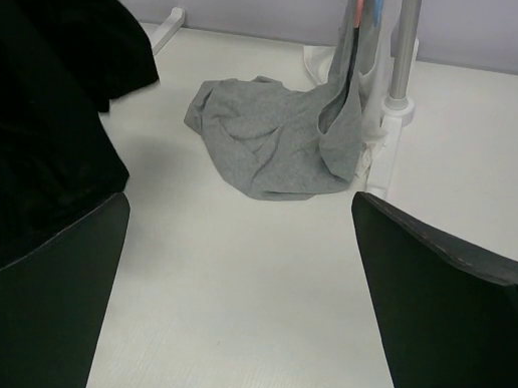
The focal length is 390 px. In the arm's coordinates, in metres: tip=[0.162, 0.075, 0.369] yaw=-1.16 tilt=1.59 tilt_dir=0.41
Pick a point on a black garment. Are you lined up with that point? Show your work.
Black garment: at (30, 48)
Going straight down, the gripper lands at: (281, 386)
Error right in the picture ~ -0.161 m
Error up in the picture ~ 0.165 m
Picture right, in the arm's axes = (cos(yaw), sin(yaw)) = (cos(-1.16), sin(-1.16)) = (0.399, -0.917)
Picture up, in the arm's axes = (-sin(yaw), cos(yaw)) = (0.917, 0.399)
Move = error right * picture right + error up * picture up = -0.161 * (0.399, -0.917) + 0.165 * (0.917, 0.399) = (0.087, 0.213) m
New position = tip + move = (0.162, 0.075) + (0.087, 0.213) = (0.249, 0.288) m
Distance to move = sqrt(0.087**2 + 0.213**2) = 0.230 m
Lined up (within 0.02 m)? 0.230 >= 0.02, so no
